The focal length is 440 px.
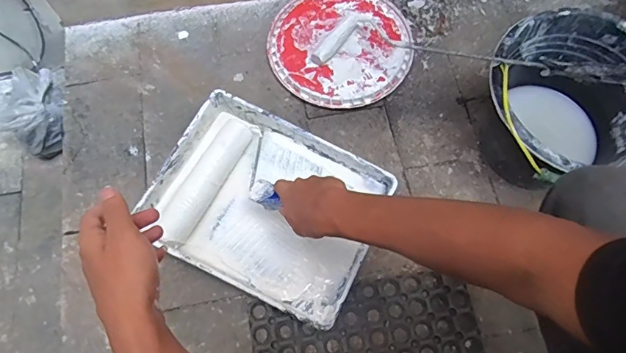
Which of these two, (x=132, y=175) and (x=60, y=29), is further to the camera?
(x=60, y=29)

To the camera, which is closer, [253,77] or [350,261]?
[350,261]

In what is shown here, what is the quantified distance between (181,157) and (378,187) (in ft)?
1.117

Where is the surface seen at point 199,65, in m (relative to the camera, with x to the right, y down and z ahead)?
(-0.229, -0.223, 0.876)

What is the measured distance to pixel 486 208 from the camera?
35.3 cm

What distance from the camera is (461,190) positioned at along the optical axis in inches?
30.72

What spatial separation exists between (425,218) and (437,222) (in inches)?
0.55

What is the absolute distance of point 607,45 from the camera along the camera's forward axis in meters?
0.699

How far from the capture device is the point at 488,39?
88.6cm

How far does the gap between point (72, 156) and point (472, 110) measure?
0.762 meters

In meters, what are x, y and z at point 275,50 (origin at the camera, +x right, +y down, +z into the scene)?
(-0.076, -0.252, 0.870)

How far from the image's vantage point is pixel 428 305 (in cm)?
70.3

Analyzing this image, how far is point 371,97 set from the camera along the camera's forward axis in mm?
827

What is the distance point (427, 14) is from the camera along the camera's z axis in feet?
2.981

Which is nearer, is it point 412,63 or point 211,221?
point 211,221

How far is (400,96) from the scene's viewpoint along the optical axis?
84.4 centimetres

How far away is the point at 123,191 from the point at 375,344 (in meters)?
0.509

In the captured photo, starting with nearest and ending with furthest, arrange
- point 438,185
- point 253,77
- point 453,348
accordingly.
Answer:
point 453,348 < point 438,185 < point 253,77

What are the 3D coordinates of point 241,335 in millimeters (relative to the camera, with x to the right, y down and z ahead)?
(-114, 254, 694)

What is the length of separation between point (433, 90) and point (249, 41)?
38.4 cm

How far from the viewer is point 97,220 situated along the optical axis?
0.382 metres

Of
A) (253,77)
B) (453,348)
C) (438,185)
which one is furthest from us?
(253,77)

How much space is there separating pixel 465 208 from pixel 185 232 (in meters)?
0.492
